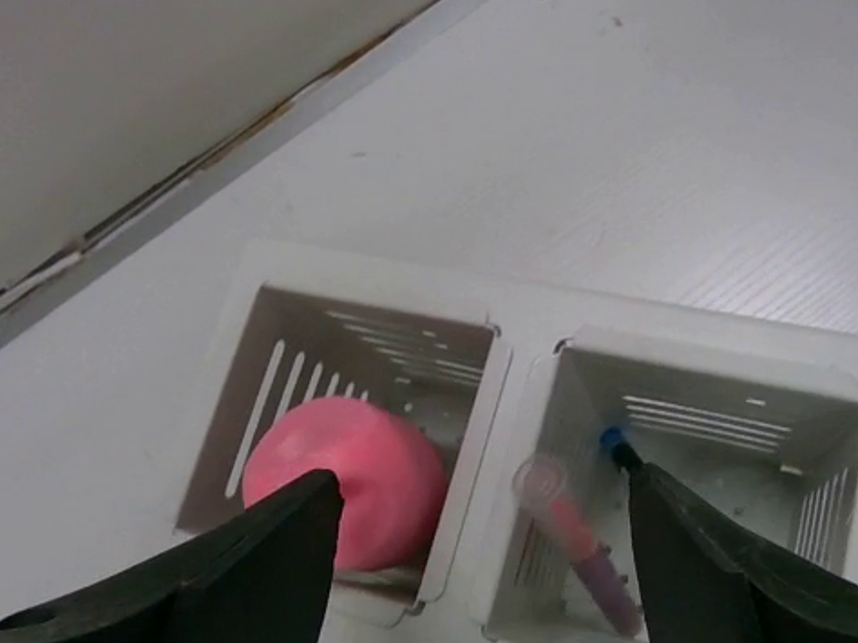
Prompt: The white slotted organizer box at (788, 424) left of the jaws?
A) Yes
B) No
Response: B) No

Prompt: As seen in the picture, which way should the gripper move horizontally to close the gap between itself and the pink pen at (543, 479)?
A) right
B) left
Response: A) right

